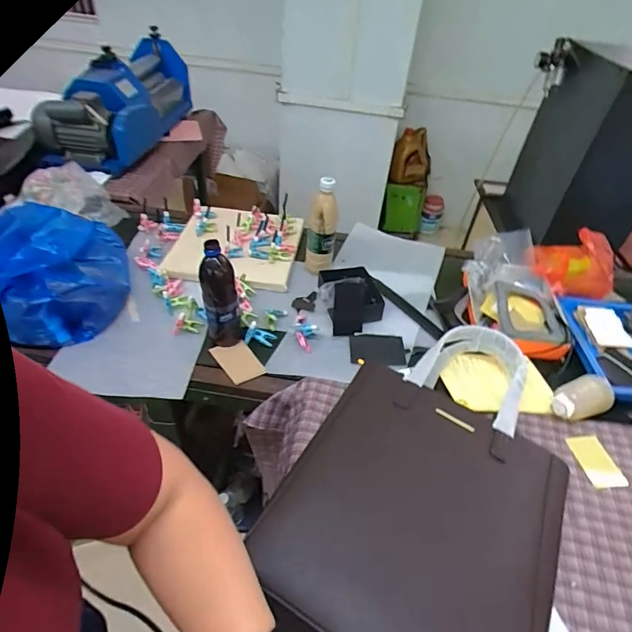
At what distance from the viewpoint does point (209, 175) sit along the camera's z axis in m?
2.15

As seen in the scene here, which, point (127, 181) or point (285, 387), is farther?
point (127, 181)

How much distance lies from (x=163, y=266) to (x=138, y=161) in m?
0.51

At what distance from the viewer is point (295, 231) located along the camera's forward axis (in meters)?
1.15

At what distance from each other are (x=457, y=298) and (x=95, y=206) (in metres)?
0.97

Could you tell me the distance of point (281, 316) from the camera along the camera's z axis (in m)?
0.91

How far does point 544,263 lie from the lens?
984 mm

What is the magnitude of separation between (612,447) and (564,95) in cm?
111.9

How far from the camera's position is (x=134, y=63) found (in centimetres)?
166.8

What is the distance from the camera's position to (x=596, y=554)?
0.58m

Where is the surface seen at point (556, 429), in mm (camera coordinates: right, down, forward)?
(404, 190, 724)

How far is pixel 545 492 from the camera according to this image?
56.0 cm

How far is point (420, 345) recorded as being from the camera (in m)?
0.87

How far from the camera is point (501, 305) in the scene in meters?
0.95

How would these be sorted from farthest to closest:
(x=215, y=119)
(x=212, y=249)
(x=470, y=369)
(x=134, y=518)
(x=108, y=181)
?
(x=215, y=119)
(x=108, y=181)
(x=470, y=369)
(x=212, y=249)
(x=134, y=518)

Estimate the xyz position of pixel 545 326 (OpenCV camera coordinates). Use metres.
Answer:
(0.497, 0.024, 0.933)

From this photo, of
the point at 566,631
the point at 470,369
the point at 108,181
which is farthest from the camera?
the point at 108,181

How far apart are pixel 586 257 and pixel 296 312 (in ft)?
2.27

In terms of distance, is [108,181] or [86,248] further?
[108,181]

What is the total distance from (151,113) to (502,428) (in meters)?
1.35

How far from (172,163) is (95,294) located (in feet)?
2.40

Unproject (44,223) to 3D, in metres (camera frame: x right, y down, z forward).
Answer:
(-0.605, -0.206, 0.960)

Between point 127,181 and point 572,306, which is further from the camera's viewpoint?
point 127,181
